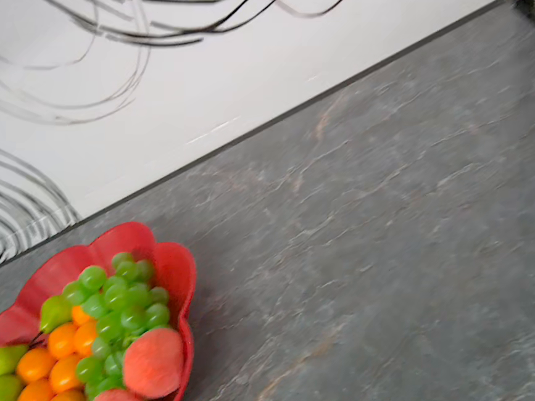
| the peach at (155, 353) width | 38 millimeters. |
